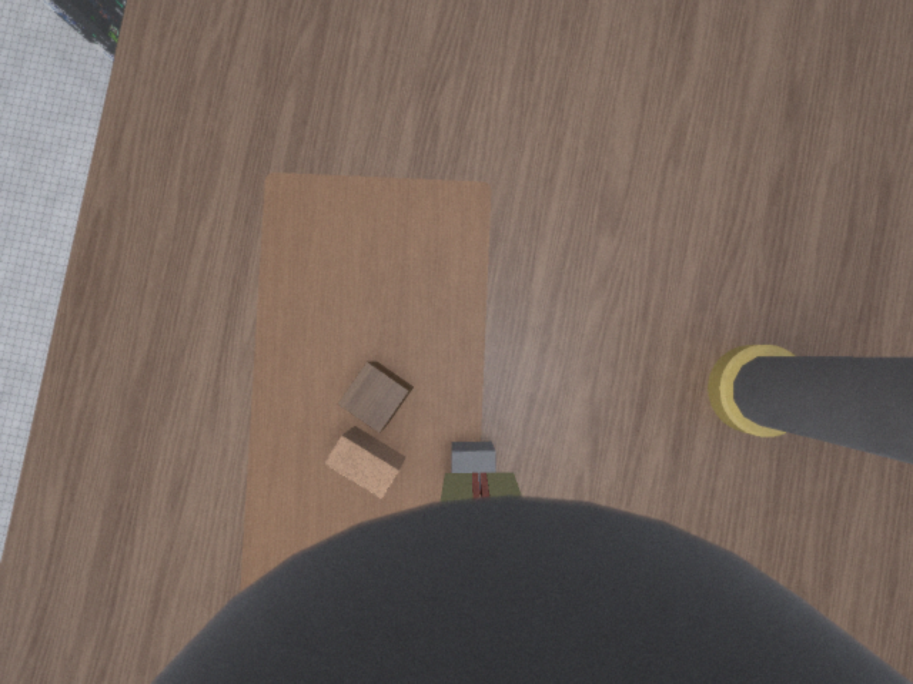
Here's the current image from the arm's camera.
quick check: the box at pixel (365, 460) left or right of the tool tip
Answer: In the photo, the box at pixel (365, 460) is found to the left of the gripper.
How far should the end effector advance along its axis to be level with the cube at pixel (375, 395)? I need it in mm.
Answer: The fingertips would draw even with the cube at pixel (375, 395) after a forward move of 204 mm.
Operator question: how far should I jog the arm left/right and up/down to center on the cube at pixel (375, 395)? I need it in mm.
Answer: Pointing the fingers straight at the cube at pixel (375, 395) calls for a shift of 87 mm left and 8 mm up.
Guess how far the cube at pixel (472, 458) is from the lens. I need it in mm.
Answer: The cube at pixel (472, 458) sits 368 mm from the camera.
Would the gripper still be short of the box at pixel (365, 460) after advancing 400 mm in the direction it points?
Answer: no
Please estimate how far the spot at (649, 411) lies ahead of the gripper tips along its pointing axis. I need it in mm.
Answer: The approach-axis offset between the TCP and the spot at (649, 411) is 260 mm.
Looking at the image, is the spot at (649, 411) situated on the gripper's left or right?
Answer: Relative to the gripper, the spot at (649, 411) is on the right.
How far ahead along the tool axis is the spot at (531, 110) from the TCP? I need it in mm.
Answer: Counting only the direction the gripper points, the spot at (531, 110) is ahead of the jaw tips by 266 mm.
